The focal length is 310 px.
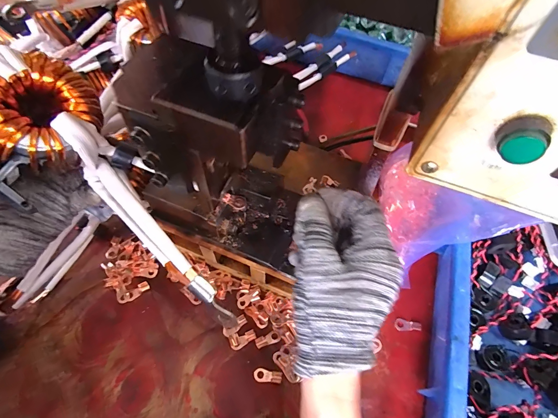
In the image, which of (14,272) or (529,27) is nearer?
(529,27)

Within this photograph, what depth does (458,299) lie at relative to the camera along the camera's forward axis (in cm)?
25.1

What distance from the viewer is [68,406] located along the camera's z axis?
0.262 meters

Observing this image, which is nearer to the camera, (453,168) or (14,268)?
(453,168)

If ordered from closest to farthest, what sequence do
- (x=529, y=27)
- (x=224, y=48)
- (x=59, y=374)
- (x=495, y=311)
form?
(x=529, y=27) → (x=224, y=48) → (x=59, y=374) → (x=495, y=311)

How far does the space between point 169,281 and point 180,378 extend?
94 millimetres

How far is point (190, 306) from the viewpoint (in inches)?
12.34

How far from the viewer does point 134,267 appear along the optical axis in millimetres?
328

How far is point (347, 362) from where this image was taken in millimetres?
174

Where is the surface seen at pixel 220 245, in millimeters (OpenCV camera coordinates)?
(-53, 33, 279)

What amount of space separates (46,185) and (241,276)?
195mm

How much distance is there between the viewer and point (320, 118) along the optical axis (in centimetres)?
49.0

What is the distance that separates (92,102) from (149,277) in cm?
18.2

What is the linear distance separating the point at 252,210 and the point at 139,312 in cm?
15.5

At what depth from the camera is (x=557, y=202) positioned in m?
0.148

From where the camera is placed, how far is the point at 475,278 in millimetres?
323

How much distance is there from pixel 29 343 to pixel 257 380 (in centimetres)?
21.7

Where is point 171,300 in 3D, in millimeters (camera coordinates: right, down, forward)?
(-111, 94, 314)

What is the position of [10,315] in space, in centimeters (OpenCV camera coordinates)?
(-25.6, 10.2, 29.2)

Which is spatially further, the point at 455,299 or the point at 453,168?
the point at 455,299

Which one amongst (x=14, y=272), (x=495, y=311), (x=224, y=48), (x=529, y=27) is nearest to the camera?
(x=529, y=27)

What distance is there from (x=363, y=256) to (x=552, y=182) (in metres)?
0.098

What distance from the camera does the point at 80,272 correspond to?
0.327m
